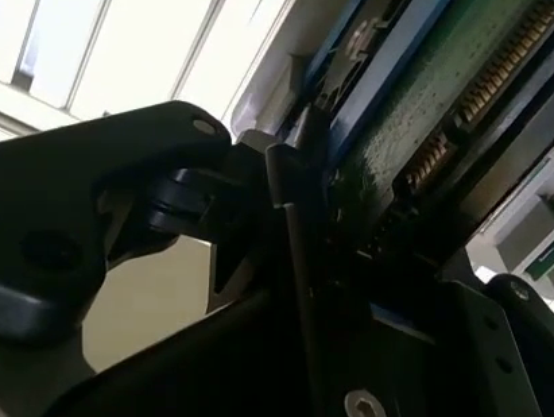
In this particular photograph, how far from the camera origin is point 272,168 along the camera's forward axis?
0.118m

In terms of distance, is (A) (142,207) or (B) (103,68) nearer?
(A) (142,207)

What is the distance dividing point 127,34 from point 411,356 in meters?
0.191

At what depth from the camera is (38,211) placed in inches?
3.07

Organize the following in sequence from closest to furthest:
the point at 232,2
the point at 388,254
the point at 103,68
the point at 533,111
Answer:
the point at 533,111, the point at 388,254, the point at 232,2, the point at 103,68

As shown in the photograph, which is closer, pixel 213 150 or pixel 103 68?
pixel 213 150

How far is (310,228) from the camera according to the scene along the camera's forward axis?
101mm

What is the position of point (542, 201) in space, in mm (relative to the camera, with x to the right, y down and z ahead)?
(127, -3, 246)

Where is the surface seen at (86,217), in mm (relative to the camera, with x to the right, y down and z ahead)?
(-27, 1, 80)

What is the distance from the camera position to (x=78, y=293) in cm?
7.1

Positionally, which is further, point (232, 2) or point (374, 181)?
point (232, 2)

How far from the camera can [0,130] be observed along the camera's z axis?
0.858 ft

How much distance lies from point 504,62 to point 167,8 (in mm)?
164

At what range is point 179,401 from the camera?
0.230ft

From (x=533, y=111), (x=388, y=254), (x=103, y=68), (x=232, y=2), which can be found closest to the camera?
(x=533, y=111)

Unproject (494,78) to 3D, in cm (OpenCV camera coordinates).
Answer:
(4.1, -2.4, 9.6)

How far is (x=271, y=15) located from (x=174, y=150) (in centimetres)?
13.6

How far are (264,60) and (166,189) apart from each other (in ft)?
0.423

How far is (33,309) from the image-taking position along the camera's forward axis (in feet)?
0.222

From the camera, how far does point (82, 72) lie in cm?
24.1

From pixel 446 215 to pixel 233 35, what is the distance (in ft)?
0.490

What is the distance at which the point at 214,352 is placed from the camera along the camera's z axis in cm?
7.8
